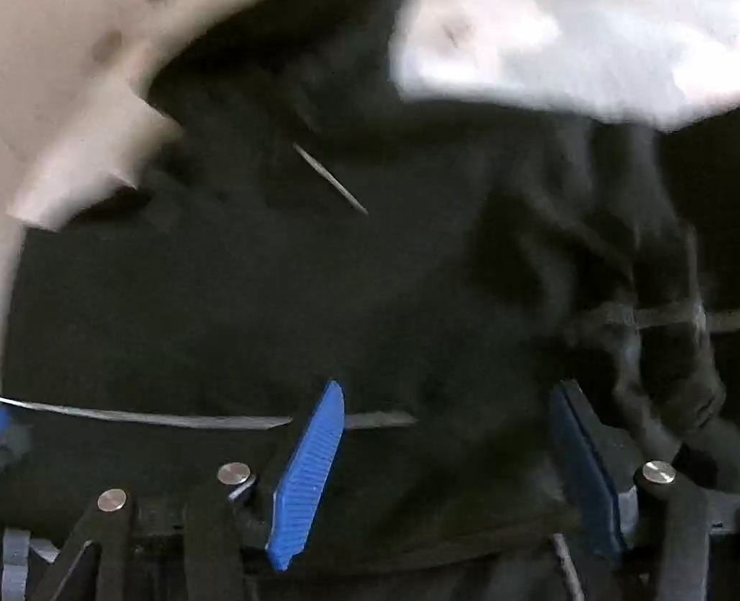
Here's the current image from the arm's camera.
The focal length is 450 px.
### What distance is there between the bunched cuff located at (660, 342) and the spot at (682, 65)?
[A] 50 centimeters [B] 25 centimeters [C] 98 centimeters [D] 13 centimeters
[B] 25 centimeters

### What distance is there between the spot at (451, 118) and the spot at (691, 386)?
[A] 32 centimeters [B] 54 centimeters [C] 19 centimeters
[C] 19 centimeters

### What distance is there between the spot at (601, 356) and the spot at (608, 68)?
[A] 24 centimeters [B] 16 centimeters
[A] 24 centimeters

